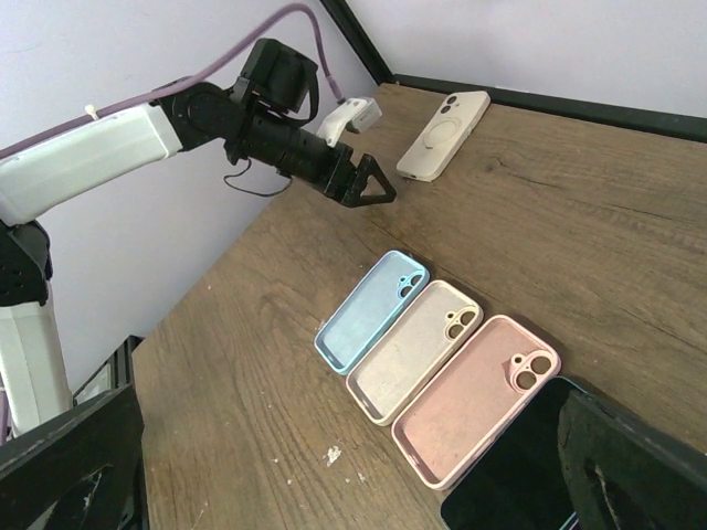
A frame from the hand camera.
Distance from camera to the spot at pixel [400, 34]: does it exceed 30 cm? Answer yes or no. Answer: yes
Which is farther out, the spot at pixel [159, 179] or the spot at pixel [94, 419]? Answer: the spot at pixel [159, 179]
What distance is the spot at pixel [576, 214] from the camera at? Round it. Answer: 41 cm
How far apart, point to point, are the spot at pixel [368, 299] and the spot at pixel [488, 388]? Round it. Answer: 18 cm
